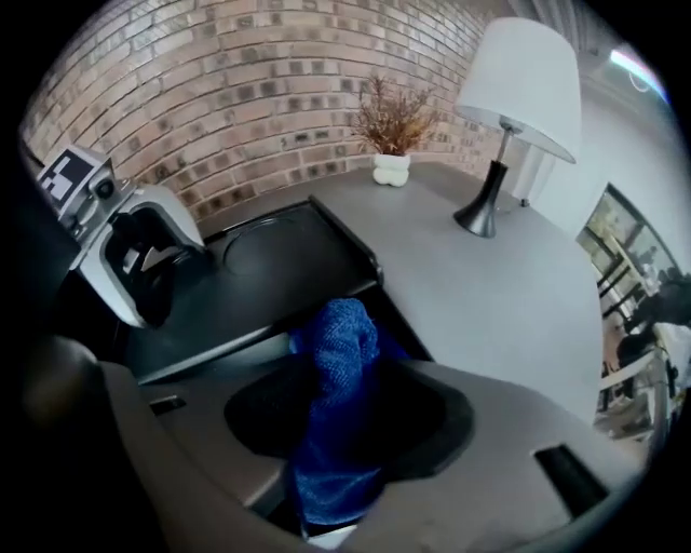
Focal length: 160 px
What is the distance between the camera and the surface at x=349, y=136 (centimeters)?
51.5
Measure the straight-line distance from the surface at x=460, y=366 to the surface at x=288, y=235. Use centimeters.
21.1
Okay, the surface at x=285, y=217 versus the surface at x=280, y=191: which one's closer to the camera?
surface at x=285, y=217
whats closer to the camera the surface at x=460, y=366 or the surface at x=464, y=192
surface at x=460, y=366
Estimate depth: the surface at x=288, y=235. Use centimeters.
14.5
